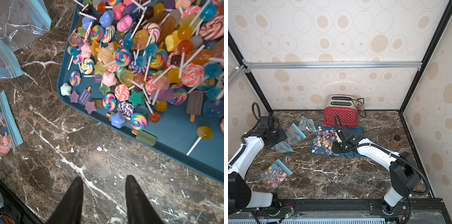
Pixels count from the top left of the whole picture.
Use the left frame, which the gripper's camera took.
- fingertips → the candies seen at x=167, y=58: 14.9 centimeters
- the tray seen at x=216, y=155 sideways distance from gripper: 13.6 centimeters right
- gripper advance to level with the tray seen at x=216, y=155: 5.3 centimeters
